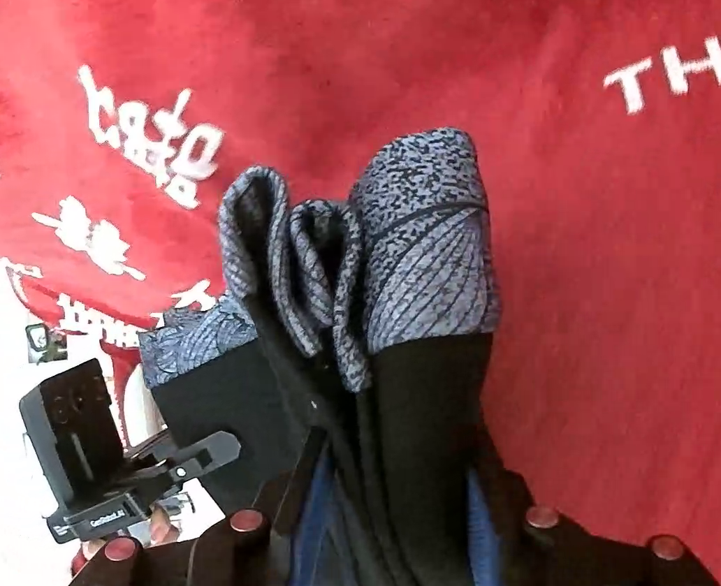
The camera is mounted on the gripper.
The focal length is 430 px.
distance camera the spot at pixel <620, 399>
Approximately 15.1 cm.
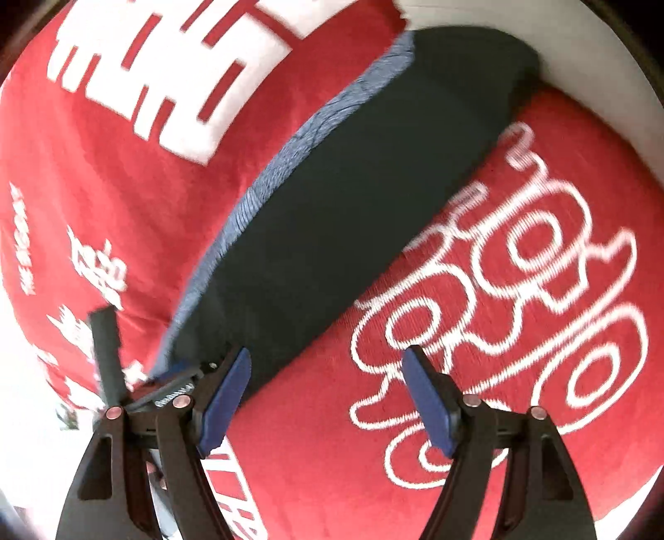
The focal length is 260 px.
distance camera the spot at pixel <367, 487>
Approximately 12.5 cm.
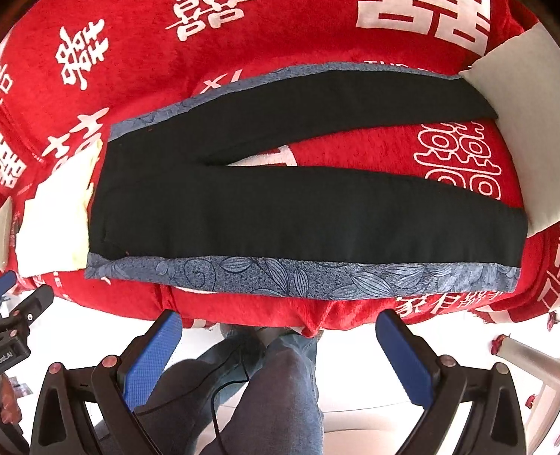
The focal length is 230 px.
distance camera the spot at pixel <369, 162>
Approximately 30.4 cm.
